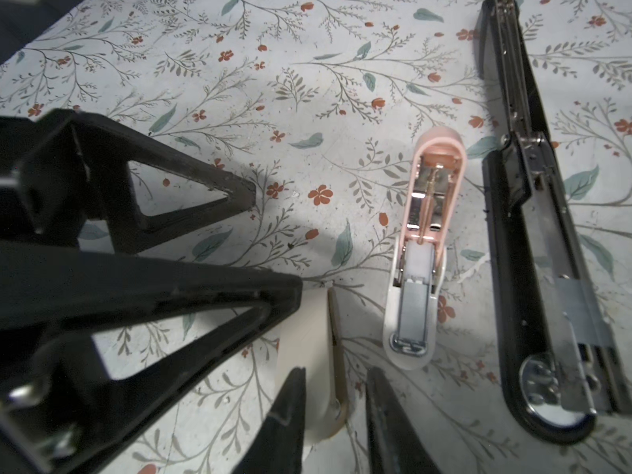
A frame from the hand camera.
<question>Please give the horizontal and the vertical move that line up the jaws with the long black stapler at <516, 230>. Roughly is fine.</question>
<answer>right: 10 centimeters; up: 2 centimeters</answer>
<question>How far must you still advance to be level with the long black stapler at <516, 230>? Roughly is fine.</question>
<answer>7 centimeters</answer>
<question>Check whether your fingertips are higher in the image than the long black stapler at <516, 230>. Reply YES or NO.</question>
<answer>NO</answer>
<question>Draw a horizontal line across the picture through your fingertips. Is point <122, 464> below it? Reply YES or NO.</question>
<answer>YES</answer>
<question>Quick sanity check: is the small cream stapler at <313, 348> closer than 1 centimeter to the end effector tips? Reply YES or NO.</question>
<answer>NO</answer>
